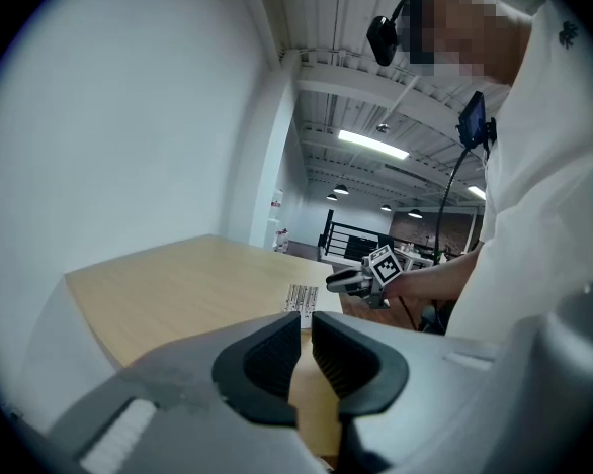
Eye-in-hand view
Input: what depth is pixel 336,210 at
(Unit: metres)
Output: It's 4.634m away.
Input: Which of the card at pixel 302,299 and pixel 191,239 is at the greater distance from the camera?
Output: pixel 191,239
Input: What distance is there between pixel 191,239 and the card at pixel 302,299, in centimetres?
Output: Roughly 95.4cm in a straight line.
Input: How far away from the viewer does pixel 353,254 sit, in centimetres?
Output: I'd estimate 400.8cm.
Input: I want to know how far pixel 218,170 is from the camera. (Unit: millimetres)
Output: I'd say 1099mm.
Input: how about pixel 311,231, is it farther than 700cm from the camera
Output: no
